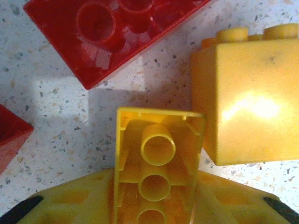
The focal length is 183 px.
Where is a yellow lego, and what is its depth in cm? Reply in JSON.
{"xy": [159, 140], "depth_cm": 7.8}
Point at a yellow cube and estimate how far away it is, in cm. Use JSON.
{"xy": [247, 102], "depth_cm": 5.4}
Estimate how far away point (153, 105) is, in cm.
8.6
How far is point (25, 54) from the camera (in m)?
0.079
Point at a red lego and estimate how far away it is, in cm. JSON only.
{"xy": [112, 32], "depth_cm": 5.8}
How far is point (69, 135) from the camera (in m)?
0.088
